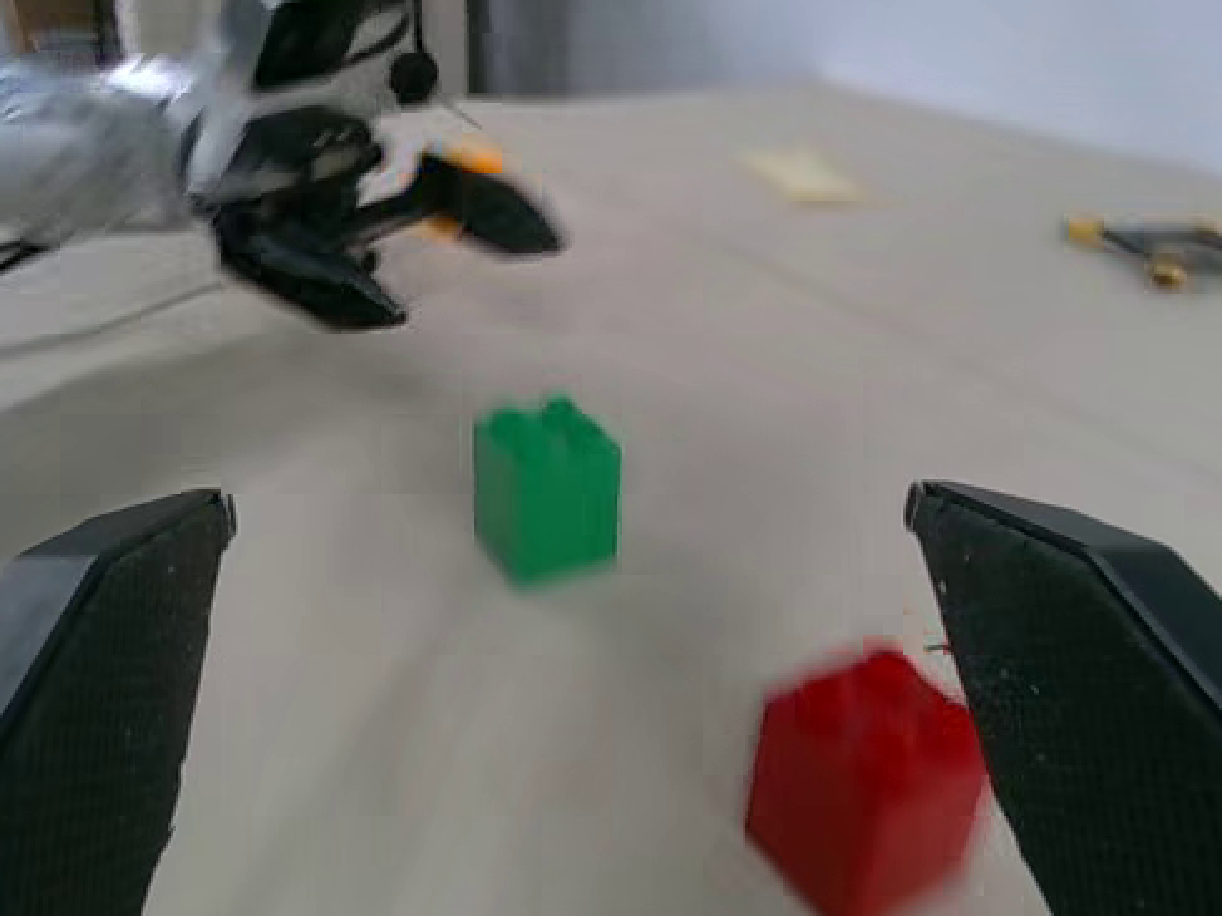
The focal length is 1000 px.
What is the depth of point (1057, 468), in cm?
32.3
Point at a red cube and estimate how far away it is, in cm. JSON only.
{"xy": [869, 761], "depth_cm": 17.2}
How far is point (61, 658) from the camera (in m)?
0.07
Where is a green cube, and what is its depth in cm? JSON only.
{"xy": [545, 465], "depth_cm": 25.8}
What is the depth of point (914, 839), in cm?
17.5
